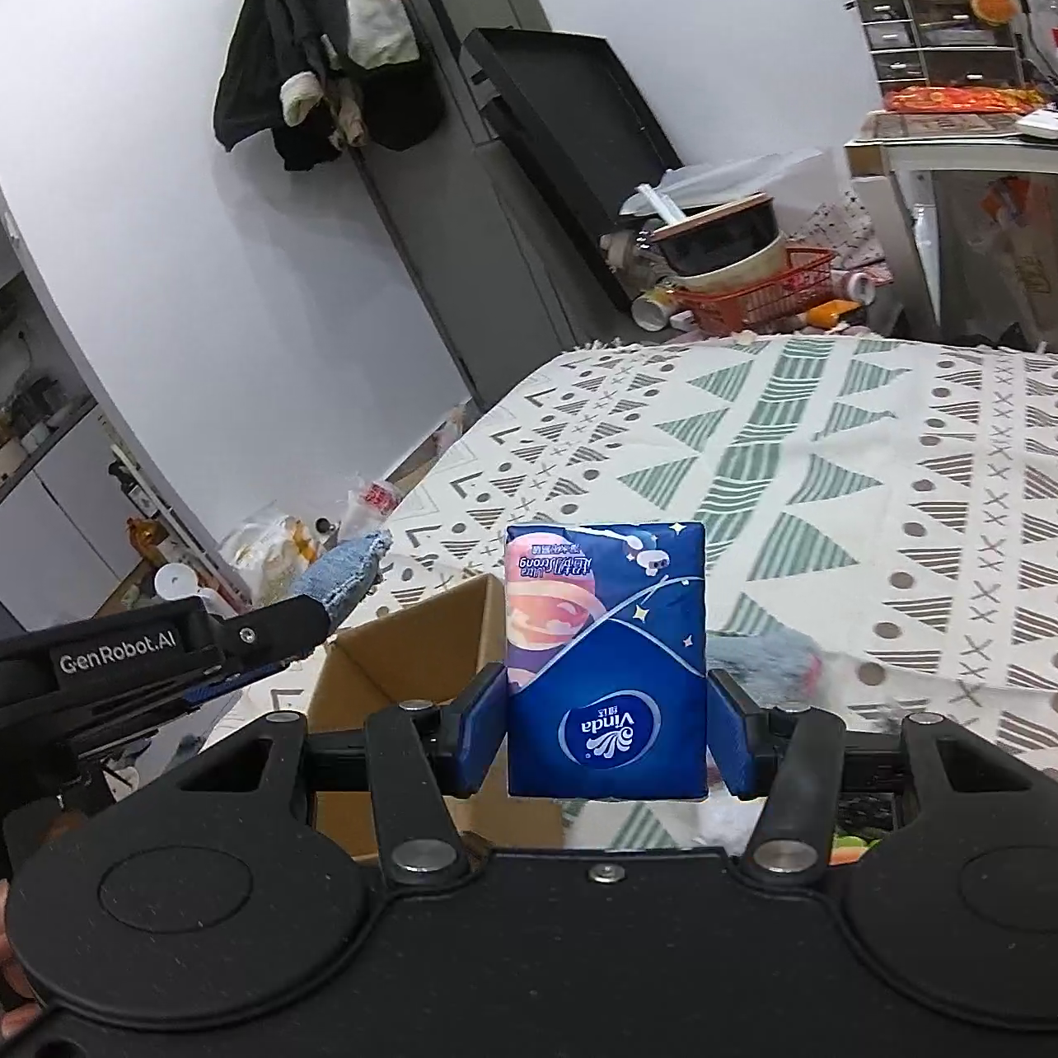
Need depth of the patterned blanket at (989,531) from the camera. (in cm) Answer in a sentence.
The patterned blanket at (989,531) sits 38.8cm from the camera.
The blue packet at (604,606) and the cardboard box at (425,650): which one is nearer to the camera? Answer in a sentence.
Depth-wise, of the blue packet at (604,606) and the cardboard box at (425,650), the nearer is the blue packet.
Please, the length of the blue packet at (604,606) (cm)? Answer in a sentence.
Taking its longest dimension, the blue packet at (604,606) measures about 6.2cm.
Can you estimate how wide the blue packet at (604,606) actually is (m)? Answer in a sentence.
A gripper closing on the blue packet at (604,606) needs an opening of about 0.044m.
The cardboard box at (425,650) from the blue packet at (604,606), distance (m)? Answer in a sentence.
Going straight from the cardboard box at (425,650) to the blue packet at (604,606) covers 0.344m.
